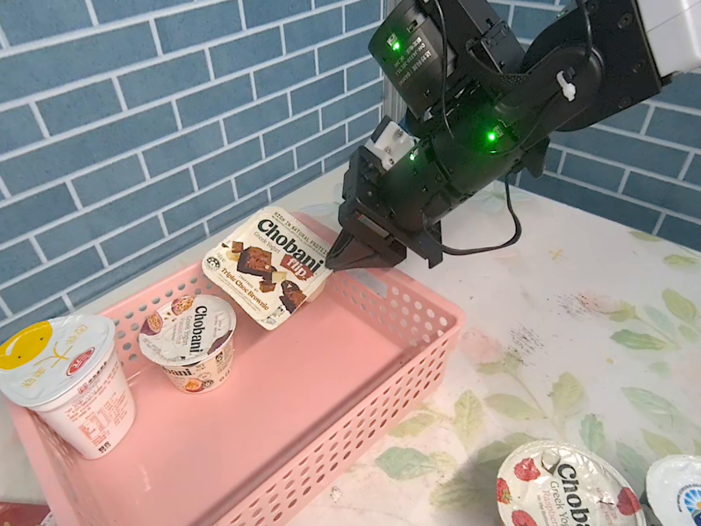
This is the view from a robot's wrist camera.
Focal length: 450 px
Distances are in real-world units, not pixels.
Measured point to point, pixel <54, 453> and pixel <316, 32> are 0.61 m apart.
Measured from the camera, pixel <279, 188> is 0.76 m away.
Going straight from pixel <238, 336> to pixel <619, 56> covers 0.40 m.
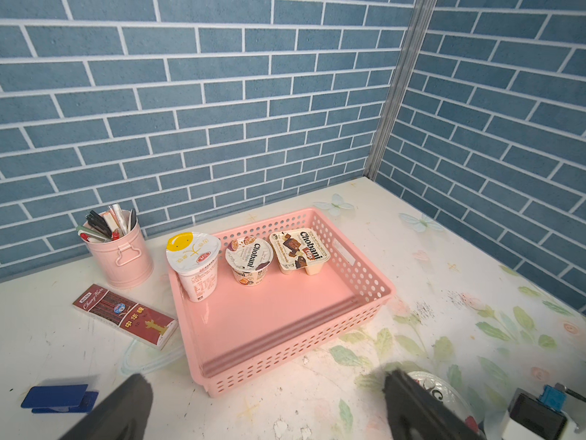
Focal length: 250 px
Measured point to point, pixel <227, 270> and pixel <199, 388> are 0.21 m apart.
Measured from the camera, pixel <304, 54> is 0.58 m away.
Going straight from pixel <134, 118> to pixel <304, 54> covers 0.39 m.
